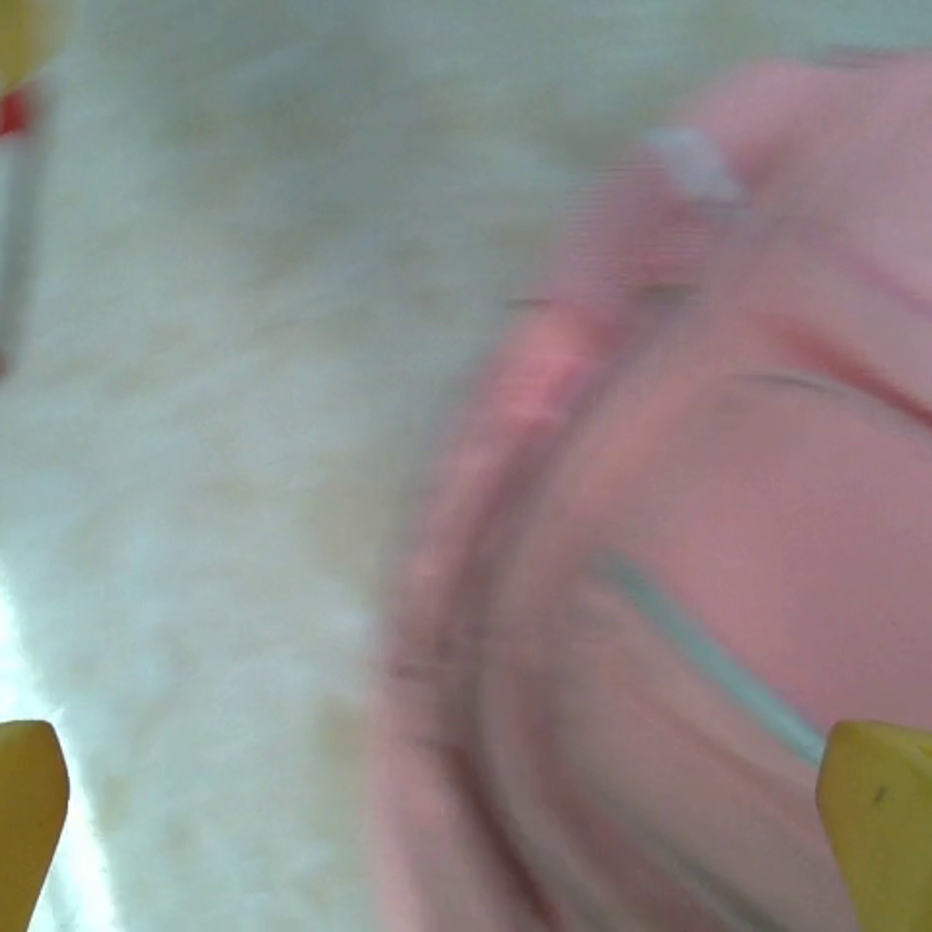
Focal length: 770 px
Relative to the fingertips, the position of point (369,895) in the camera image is lower.
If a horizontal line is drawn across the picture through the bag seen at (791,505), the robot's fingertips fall below it.
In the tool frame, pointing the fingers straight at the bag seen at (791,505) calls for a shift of 10.8 centimetres to the right and 3.8 centimetres down.
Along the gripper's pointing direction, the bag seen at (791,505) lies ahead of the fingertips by 13.8 centimetres.
